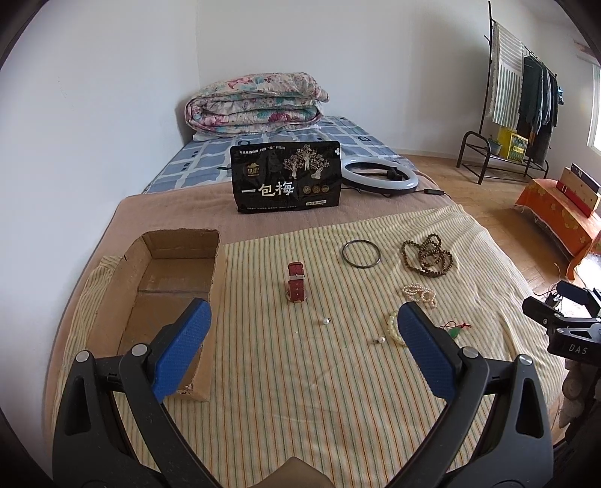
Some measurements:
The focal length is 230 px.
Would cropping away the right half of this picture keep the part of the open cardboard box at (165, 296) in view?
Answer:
yes
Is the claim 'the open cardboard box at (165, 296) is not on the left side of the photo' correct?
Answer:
no
